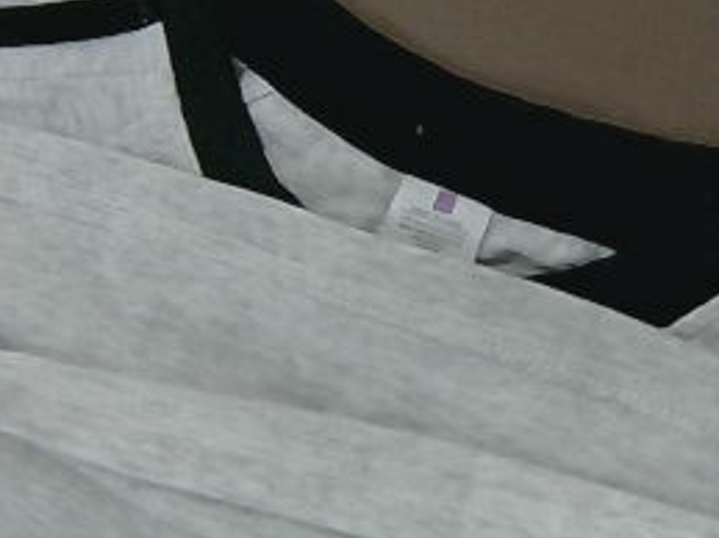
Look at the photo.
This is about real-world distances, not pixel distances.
Distance from point (501,239) to point (4,406)? Round it.
6 inches.
Depth reading at point (106,386)? Round it.
14 inches.
Under 20 inches from the camera, point (4,406)? Answer yes or no.
Yes.
Judging from the image, how far is point (106,386) from point (498,87)? Round it.
5 inches.
How far does the camera sit from point (501,239)? Round it.
13 inches.
Need depth of point (43,162) from the camera. Round it.
14 inches.
So how far away from us is point (195,348) in this picture? Round it.
14 inches.
please estimate depth for point (68,192)
Round it.
14 inches.
